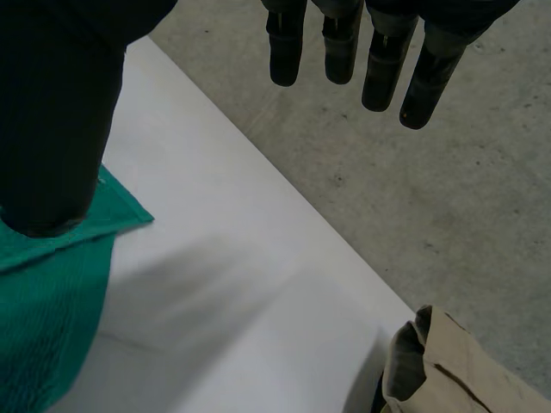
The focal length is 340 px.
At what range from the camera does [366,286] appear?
0.56 metres

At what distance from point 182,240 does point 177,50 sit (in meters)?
0.58

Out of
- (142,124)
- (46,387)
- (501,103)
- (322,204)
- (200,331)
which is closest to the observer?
(46,387)

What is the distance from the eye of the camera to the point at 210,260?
32.9 cm

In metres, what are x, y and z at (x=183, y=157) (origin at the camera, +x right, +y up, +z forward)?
(-0.116, 0.060, 0.444)

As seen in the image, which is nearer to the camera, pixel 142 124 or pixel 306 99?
pixel 142 124

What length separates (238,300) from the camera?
12.38 inches

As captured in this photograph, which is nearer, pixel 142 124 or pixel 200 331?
pixel 200 331

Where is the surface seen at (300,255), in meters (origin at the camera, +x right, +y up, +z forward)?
(0.040, -0.073, 0.474)

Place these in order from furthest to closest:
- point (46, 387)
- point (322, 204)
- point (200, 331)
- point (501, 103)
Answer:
point (322, 204), point (501, 103), point (200, 331), point (46, 387)

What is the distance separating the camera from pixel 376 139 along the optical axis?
0.62 meters

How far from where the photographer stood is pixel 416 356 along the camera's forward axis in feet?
1.01

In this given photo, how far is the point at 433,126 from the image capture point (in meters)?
0.58

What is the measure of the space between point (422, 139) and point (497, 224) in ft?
0.62

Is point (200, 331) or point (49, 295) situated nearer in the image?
point (49, 295)

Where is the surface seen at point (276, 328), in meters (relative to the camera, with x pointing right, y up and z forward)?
(0.004, -0.118, 0.322)

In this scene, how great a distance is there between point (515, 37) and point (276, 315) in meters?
0.56

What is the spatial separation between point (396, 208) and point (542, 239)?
0.755 ft

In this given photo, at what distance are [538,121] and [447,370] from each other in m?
0.47

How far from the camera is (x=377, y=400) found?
0.34 meters

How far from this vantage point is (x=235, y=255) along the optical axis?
363mm

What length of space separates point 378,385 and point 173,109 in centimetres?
48.0

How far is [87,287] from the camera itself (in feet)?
0.72
